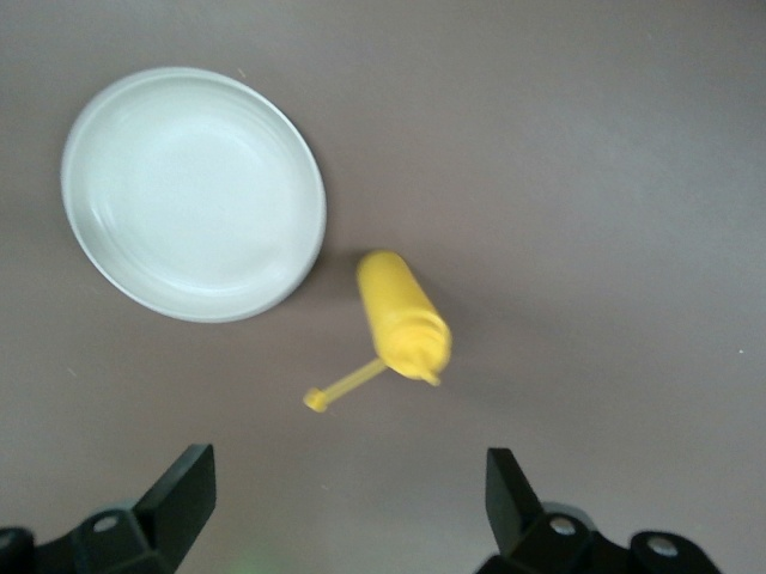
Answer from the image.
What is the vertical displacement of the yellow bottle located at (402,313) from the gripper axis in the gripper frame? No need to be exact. You need 27 mm up.
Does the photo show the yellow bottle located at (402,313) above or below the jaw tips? The yellow bottle located at (402,313) appears above the jaw tips in the photo.
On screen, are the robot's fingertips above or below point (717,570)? In the photo, the robot's fingertips are above point (717,570).
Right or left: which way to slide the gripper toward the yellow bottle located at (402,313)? Right, I think.
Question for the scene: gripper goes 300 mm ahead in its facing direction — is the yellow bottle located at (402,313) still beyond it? no
